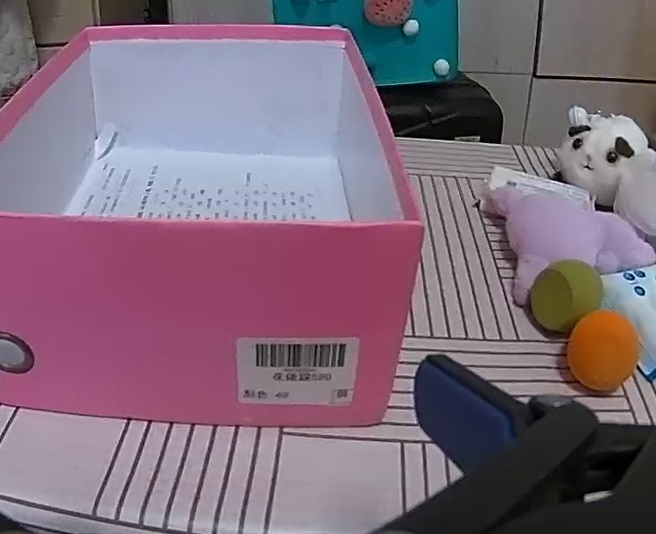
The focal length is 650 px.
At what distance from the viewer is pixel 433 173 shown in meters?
0.525

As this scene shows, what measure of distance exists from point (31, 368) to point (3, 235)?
73mm

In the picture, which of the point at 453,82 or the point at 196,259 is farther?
the point at 453,82

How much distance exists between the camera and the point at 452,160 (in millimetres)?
548

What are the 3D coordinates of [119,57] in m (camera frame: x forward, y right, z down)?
(0.467, -0.158, -0.161)

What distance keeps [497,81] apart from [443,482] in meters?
1.099

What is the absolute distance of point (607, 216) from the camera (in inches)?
16.13

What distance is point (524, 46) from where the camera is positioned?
1197mm

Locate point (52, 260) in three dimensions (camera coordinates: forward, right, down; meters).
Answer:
(0.234, -0.105, -0.001)

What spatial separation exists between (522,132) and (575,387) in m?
1.069

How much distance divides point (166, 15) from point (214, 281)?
1.010m

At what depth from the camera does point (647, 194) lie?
0.403 meters

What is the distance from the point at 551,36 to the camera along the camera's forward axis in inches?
46.88

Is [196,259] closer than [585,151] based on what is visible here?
Yes

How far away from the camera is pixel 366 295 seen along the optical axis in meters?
0.252

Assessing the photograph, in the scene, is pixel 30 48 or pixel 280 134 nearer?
pixel 280 134

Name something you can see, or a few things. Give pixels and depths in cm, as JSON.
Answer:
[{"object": "striped tablecloth", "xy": [194, 472], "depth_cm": 27.0}, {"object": "teal tote bag", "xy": [370, 16], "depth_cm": 93.9}, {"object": "pink box", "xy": [168, 315], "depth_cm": 25.1}]

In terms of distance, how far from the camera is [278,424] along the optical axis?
295mm
